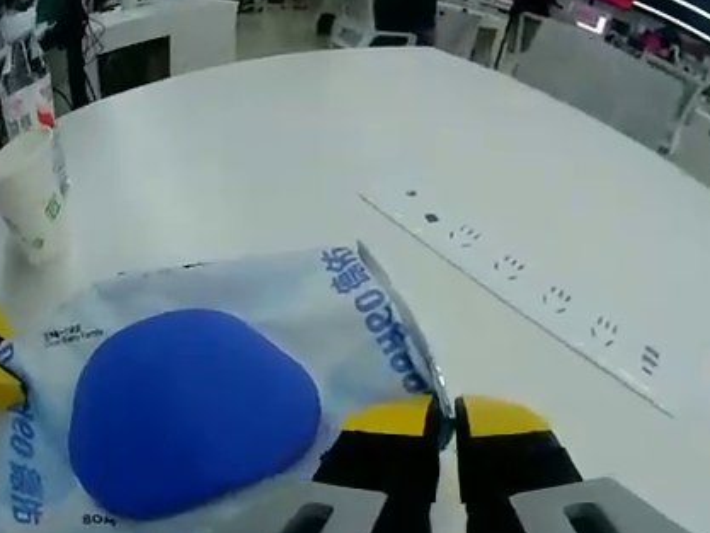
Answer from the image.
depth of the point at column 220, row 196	0.282 metres
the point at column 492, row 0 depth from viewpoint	2.642 metres
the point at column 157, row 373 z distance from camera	0.127 metres
